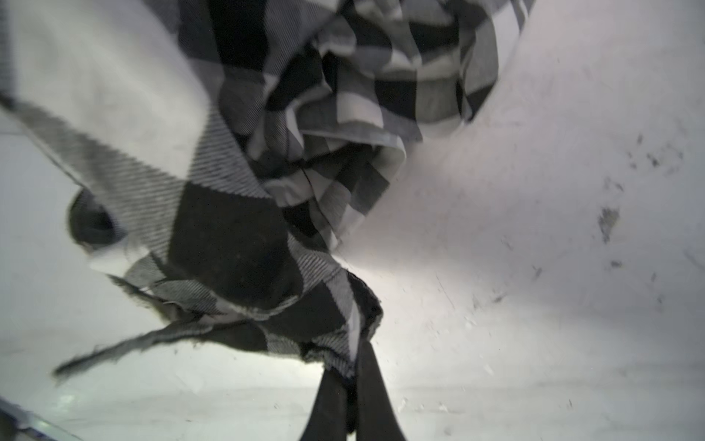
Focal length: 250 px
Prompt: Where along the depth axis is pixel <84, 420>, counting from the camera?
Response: It's 0.212 m away.

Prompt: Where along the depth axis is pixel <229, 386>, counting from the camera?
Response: It's 0.211 m away.

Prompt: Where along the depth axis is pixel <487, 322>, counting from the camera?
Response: It's 0.209 m away.

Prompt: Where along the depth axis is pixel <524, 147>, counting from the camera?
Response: It's 0.213 m away.

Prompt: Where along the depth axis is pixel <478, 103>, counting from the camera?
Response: It's 0.185 m away.

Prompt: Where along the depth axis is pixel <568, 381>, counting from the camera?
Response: It's 0.206 m away.

